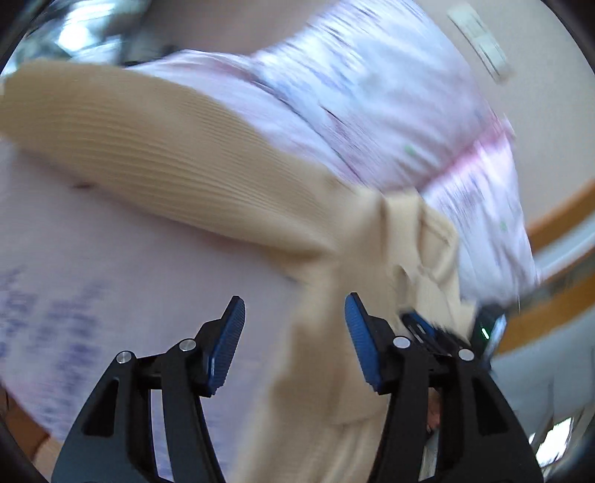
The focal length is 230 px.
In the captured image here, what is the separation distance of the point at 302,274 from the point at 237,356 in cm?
8.8

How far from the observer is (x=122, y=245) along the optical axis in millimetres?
108

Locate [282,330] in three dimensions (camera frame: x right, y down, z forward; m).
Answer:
(-0.011, 0.066, 0.165)

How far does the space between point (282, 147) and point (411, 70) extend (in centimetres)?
29.8

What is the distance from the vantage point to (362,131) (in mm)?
360

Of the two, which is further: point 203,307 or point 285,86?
point 285,86

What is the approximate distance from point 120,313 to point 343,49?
1.536 feet

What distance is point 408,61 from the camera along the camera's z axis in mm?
282

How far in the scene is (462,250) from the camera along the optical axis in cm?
46.1

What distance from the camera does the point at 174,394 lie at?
0.05m

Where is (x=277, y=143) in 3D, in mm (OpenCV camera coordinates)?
(-25, -127, 276)

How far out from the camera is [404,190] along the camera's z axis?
42.7cm

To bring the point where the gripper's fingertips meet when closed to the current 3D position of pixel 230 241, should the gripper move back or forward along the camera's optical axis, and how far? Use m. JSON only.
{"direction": "forward", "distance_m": 0.036}

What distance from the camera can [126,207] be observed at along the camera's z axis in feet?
0.38

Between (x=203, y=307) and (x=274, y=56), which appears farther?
(x=274, y=56)

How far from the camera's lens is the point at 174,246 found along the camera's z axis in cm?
13.4

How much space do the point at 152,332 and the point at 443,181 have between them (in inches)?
22.29

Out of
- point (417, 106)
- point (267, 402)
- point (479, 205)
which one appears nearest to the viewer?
point (267, 402)

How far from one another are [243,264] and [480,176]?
1.715ft

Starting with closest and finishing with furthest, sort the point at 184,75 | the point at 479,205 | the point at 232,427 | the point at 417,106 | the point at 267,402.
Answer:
the point at 232,427, the point at 267,402, the point at 184,75, the point at 417,106, the point at 479,205

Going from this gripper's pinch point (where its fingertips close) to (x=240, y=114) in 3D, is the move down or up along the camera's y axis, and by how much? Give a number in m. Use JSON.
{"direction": "up", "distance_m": 0.196}

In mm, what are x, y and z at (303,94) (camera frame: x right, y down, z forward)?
(11, -261, 343)

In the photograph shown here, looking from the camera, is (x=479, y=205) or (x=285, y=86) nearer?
(x=285, y=86)

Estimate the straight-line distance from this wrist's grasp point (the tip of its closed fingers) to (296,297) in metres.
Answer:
0.06

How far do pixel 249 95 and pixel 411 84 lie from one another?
0.946ft

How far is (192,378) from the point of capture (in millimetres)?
60

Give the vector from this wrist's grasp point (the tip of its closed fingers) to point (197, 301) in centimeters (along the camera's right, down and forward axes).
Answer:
(-6.2, 0.2, 0.0)
